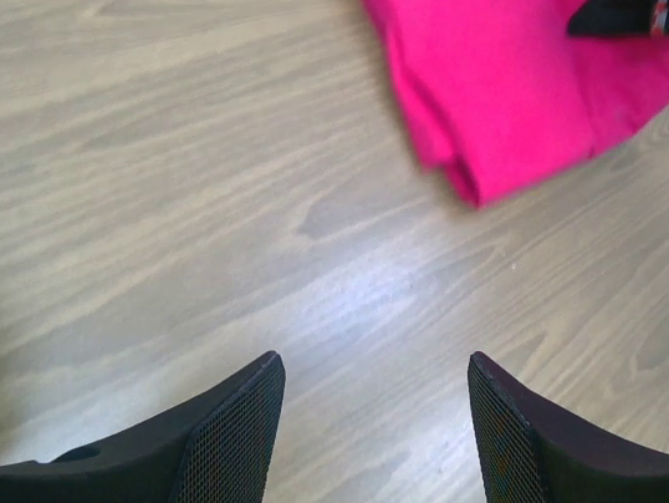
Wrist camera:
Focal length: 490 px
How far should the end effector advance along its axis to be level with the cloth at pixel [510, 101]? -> 10.3in ahead.
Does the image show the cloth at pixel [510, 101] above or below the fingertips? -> The cloth at pixel [510, 101] appears above the fingertips in the image.
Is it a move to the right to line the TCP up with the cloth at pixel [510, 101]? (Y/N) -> Y
